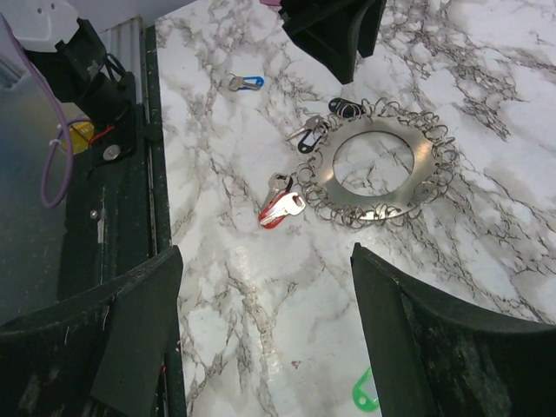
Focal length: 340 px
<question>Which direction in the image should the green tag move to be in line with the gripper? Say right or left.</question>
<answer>left</answer>
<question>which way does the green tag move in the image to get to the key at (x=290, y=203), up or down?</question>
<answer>up</answer>
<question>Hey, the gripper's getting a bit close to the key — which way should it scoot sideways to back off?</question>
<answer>left</answer>
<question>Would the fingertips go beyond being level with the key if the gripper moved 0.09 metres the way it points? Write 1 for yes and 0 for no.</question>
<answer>0</answer>
